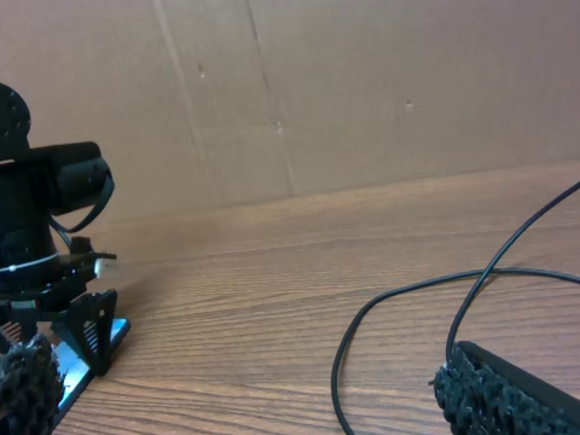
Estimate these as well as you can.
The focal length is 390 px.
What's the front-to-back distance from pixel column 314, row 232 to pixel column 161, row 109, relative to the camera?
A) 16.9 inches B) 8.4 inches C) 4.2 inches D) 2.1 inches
C

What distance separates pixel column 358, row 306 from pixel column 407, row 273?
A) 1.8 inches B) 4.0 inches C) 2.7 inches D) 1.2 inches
C

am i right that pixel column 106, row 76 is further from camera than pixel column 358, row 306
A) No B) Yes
B

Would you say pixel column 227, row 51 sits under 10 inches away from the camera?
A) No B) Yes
A

